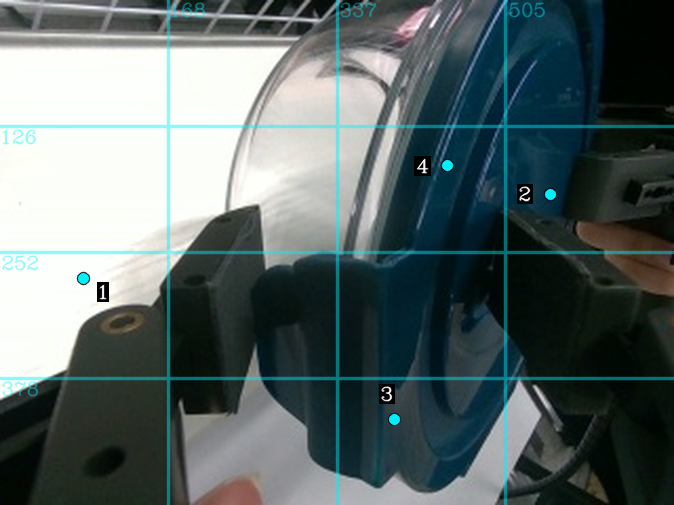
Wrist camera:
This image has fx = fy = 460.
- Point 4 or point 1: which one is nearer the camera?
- Point 4
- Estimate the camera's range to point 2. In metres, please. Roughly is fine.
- 0.15 metres
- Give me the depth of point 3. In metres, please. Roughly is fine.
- 0.09 metres
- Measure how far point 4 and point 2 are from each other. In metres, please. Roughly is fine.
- 0.08 metres
